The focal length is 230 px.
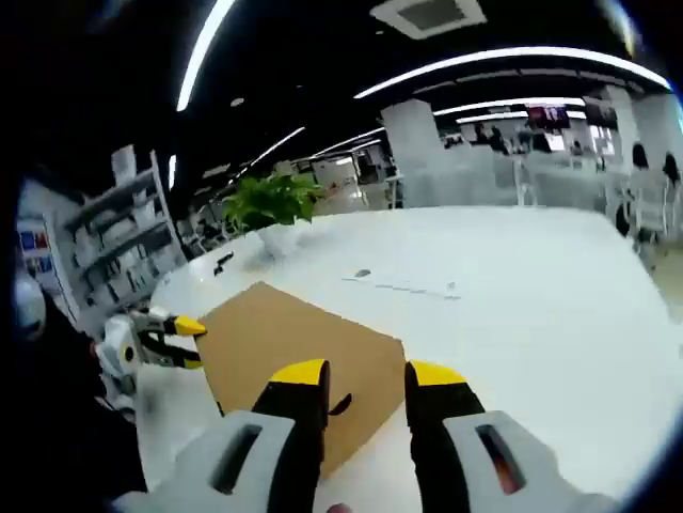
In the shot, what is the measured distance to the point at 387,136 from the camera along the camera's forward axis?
16.614 feet

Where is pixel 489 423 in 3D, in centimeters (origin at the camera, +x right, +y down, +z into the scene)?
(4.3, 5.3, 5.0)

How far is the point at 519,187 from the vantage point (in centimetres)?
75.4

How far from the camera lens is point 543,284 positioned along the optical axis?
30.4 cm

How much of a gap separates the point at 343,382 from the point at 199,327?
23.1 cm

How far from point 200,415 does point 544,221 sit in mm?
955

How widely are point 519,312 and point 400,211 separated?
31.32 inches

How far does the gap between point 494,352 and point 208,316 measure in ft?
1.364

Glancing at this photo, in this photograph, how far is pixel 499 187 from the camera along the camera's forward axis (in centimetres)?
78.3

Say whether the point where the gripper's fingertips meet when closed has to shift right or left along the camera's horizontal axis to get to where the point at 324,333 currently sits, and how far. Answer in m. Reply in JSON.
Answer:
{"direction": "left", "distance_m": 0.043}

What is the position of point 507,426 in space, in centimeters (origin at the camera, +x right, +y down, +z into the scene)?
(4.8, 5.2, 4.5)

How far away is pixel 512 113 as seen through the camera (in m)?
3.503

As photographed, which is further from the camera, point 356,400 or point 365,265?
point 365,265

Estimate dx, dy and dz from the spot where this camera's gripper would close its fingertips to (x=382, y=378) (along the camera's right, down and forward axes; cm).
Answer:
(0.9, 3.9, 3.7)

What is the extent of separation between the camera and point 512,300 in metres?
0.302

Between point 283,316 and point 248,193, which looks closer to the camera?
point 283,316

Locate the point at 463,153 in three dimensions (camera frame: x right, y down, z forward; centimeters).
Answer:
(48.6, -49.6, 86.0)

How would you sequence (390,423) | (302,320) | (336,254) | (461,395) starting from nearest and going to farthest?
1. (461,395)
2. (390,423)
3. (302,320)
4. (336,254)

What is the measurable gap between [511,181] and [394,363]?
95.1 centimetres

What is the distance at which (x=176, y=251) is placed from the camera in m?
1.737

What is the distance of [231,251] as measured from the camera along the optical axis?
46.80 inches

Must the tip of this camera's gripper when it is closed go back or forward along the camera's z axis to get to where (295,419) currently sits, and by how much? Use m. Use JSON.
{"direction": "back", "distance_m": 0.064}

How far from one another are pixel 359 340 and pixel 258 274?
609mm

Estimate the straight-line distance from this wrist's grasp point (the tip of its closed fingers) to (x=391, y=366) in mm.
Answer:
55

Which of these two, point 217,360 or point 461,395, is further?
point 217,360

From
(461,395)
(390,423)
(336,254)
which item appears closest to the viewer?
(461,395)

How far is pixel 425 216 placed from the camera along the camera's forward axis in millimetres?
837
